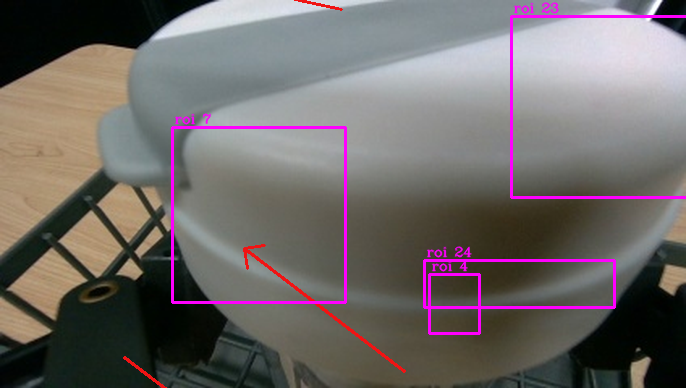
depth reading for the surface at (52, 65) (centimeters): 43.7
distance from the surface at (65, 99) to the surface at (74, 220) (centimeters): 33.6
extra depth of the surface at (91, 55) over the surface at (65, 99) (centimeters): 7.4
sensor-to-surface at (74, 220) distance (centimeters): 13.5
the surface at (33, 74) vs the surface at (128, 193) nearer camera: surface at (128, 193)
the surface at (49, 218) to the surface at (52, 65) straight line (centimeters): 43.7
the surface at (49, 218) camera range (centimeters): 12.7
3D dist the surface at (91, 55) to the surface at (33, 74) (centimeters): 6.8
